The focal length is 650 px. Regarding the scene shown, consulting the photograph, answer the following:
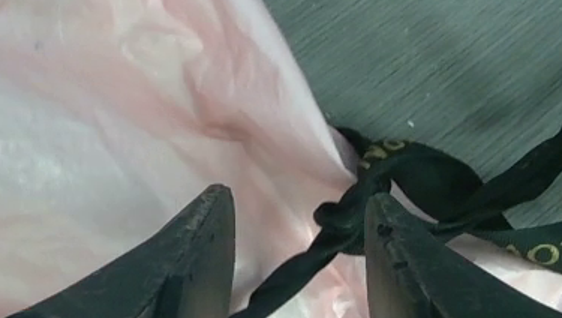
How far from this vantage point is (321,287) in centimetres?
21.0

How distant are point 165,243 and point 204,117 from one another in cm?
10.4

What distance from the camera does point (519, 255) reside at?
20.2 centimetres

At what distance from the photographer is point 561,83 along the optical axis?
0.27 m

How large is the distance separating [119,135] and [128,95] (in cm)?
2.0

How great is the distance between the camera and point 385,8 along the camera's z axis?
248mm

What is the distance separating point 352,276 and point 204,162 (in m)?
0.06

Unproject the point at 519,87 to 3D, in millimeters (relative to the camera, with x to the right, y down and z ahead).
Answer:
(100, -30, 264)

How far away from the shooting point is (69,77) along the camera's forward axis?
180mm

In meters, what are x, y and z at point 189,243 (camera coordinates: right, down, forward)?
(-0.014, 0.013, 0.104)

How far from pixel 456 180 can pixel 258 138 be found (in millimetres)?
63

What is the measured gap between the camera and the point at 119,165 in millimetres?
175

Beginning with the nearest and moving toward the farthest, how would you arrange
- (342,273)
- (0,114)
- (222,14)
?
(0,114) → (222,14) → (342,273)

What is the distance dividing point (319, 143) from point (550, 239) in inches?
3.11

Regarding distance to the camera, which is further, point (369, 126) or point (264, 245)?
point (369, 126)

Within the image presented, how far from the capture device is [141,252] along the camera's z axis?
0.10m

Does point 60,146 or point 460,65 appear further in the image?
point 460,65

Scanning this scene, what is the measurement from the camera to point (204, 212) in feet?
0.40

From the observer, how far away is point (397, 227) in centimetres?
11.1

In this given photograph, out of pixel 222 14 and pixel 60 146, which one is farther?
pixel 222 14

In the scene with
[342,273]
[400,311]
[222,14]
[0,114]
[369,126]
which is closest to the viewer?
[400,311]

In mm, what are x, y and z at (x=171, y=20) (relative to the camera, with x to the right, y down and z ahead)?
(-35, -44, 206)
